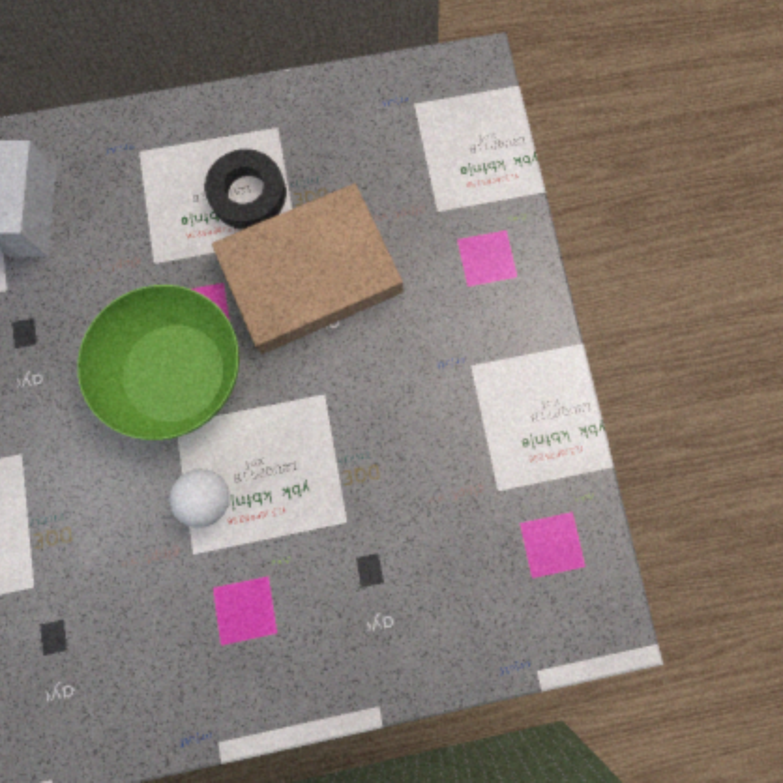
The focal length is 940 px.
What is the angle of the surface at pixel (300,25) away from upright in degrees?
0°.
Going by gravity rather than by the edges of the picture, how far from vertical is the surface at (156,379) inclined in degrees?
90°.
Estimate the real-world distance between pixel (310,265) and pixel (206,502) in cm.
19.6 cm.
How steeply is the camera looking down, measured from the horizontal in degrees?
79°.
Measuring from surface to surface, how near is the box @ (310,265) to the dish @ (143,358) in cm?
1.1 cm.
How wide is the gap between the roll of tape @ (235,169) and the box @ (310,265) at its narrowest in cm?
0.8 cm.
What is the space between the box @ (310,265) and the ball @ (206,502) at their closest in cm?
9.8 cm.
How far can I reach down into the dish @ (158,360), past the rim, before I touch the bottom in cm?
4.2 cm.
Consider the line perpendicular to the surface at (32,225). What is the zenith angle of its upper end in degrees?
90°.
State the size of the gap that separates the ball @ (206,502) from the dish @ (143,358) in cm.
2.6 cm.
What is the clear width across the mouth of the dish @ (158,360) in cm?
11.5 cm.
